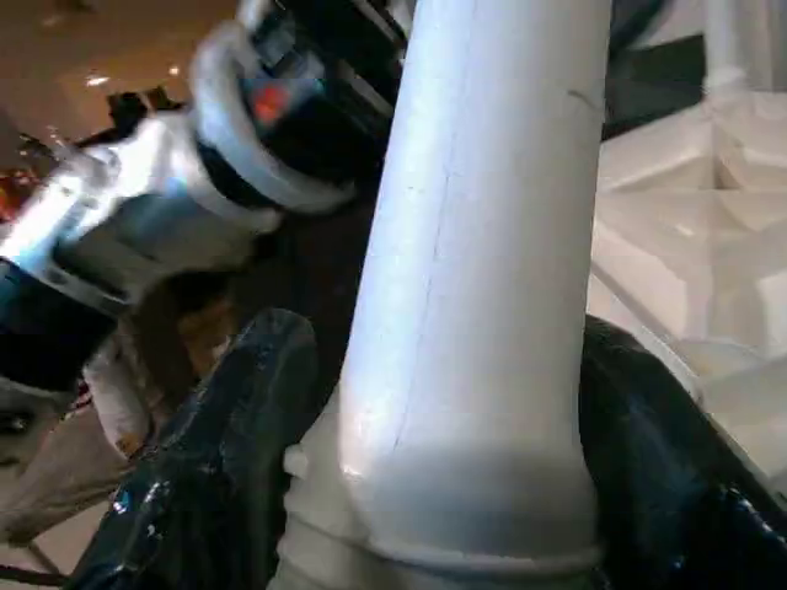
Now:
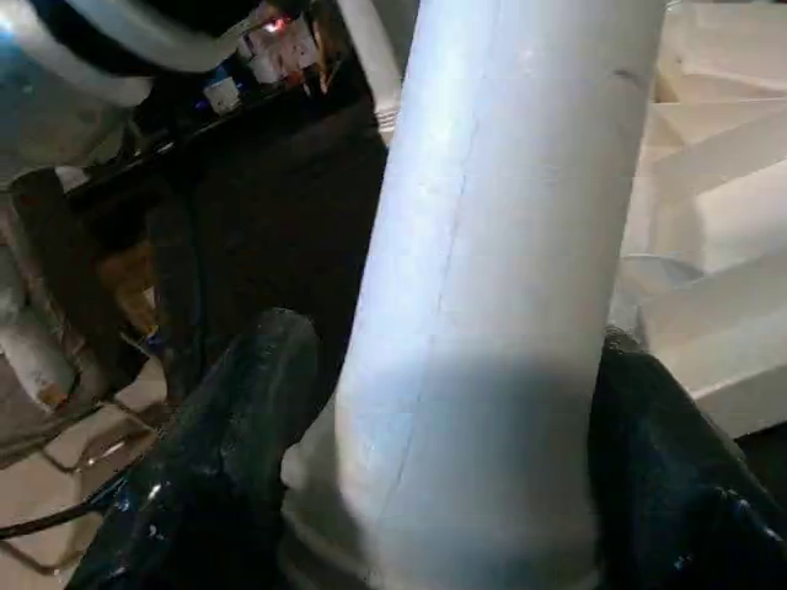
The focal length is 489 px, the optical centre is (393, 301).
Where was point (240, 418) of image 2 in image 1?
on the gripper
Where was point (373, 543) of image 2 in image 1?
moved
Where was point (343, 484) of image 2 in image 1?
moved
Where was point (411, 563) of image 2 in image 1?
moved
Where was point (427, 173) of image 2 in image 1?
moved
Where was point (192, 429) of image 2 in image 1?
on the gripper
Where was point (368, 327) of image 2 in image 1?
moved
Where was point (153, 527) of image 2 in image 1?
on the gripper
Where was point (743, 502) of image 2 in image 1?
on the gripper
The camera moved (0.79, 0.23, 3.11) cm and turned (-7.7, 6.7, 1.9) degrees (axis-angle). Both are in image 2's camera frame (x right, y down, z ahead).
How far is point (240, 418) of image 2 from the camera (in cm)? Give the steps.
Match in image 1: it moves with the camera, so can't triangulate
Depth ≈ 6.7 cm
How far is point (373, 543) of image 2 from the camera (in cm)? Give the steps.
Match in image 1: it moved, so can't triangulate
Depth ≈ 6.5 cm
